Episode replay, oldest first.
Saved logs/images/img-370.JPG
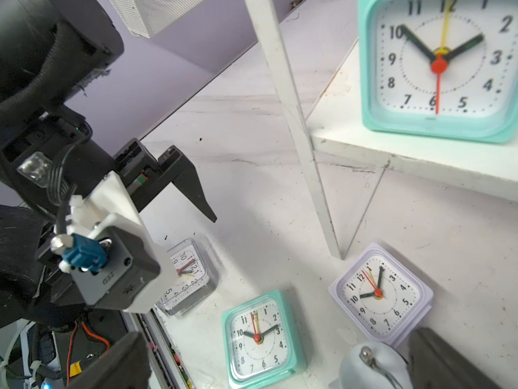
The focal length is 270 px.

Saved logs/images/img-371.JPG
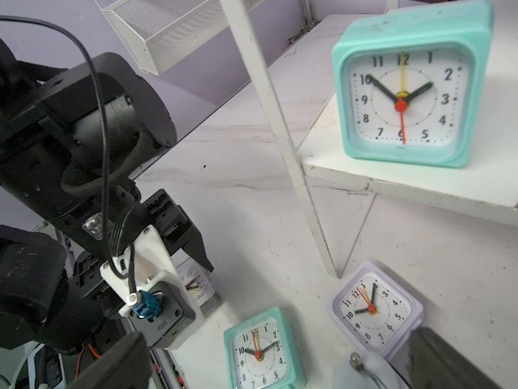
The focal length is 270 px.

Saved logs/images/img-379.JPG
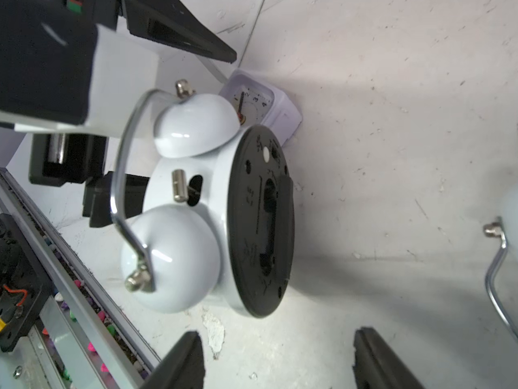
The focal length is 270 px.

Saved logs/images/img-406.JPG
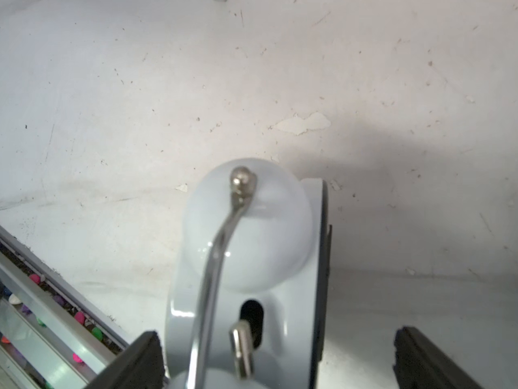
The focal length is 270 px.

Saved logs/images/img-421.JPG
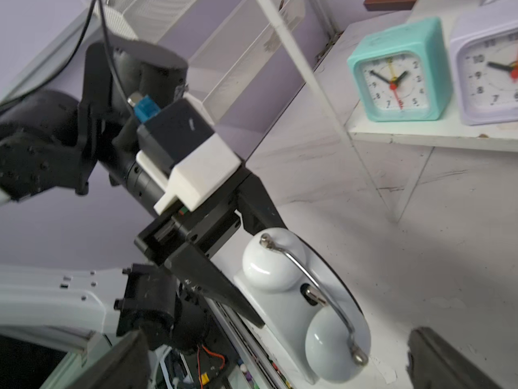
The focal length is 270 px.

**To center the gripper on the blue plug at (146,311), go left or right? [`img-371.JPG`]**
Left.

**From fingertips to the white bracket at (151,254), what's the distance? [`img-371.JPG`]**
16.8 cm.

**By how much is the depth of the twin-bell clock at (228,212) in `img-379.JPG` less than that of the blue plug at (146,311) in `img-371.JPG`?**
9.1 cm.

